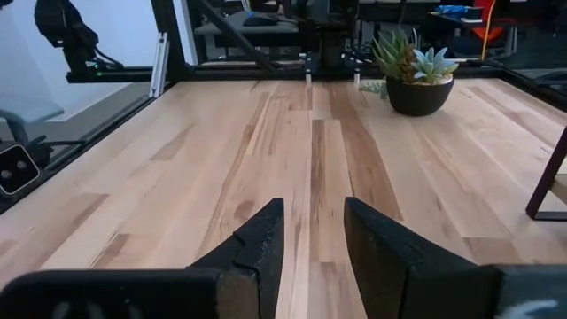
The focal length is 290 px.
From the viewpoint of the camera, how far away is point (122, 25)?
261.5 centimetres

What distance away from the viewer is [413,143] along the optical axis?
0.388m

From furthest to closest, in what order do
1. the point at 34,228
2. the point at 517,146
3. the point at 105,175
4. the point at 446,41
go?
the point at 446,41 → the point at 517,146 → the point at 105,175 → the point at 34,228

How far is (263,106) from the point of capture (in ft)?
1.722

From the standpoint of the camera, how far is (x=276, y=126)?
45.2 cm

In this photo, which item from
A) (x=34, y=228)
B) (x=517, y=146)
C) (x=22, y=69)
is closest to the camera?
(x=34, y=228)

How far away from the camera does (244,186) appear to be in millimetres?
320

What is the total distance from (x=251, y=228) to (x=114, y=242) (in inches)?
9.23

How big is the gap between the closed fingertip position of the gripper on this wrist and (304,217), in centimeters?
17.0

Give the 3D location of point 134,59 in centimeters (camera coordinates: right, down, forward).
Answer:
(-151.1, -98.9, 277.6)

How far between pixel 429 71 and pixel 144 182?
1.340ft

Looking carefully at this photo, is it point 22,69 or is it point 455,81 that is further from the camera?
point 22,69

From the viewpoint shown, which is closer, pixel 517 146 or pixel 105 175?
pixel 105 175

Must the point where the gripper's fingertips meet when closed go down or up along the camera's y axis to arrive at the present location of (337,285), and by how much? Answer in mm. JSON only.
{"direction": "down", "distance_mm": 73}

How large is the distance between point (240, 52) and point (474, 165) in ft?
1.689

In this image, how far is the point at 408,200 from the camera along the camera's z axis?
291 mm

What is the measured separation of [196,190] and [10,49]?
267.9cm

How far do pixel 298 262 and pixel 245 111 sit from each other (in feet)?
1.099

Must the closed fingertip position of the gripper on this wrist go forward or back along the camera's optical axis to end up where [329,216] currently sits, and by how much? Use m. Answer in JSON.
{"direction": "forward", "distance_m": 0.165}

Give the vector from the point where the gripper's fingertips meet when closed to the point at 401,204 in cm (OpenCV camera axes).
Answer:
(10.2, 2.4, 17.6)

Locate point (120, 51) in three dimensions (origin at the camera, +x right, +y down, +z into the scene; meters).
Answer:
(-1.582, -1.024, 2.660)

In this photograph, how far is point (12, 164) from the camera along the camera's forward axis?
0.302m

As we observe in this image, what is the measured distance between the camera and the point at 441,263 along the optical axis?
0.060m

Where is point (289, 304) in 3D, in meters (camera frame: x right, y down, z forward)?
(0.000, 0.100, 0.200)

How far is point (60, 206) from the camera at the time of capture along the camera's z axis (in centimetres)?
29.9

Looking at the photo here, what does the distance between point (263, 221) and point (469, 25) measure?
8.611 ft

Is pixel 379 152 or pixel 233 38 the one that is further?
pixel 233 38
